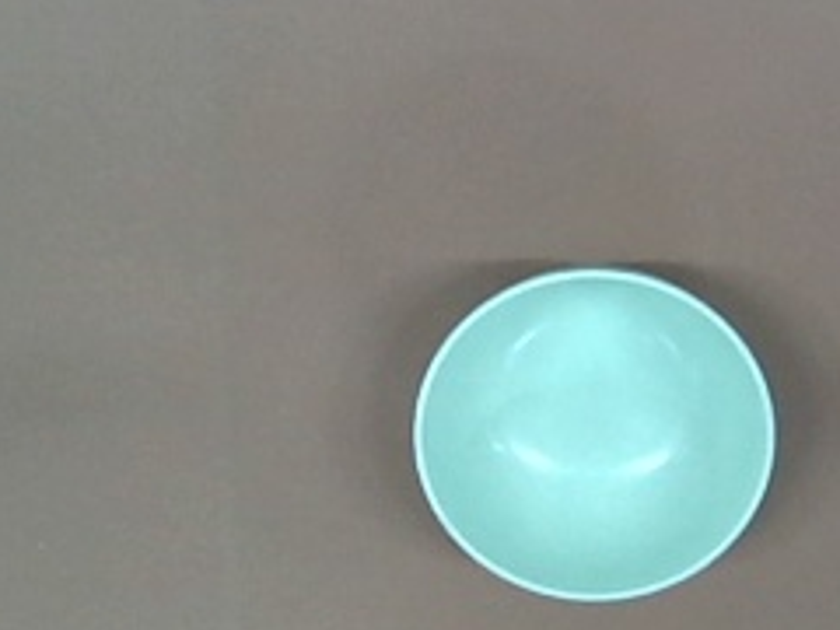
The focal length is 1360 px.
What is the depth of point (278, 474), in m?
0.576
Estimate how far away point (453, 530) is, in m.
0.522
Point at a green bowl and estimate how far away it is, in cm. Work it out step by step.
Pixel: (593, 428)
Edge pixels: (414, 435), (771, 435)
Span in pixels = 771 - 414 = 357 px
Real span: about 13.8 cm
Distance = focal length * real span / span in pixels = 1360 * 13.8 / 357 = 52.6 cm
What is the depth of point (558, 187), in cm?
54.0
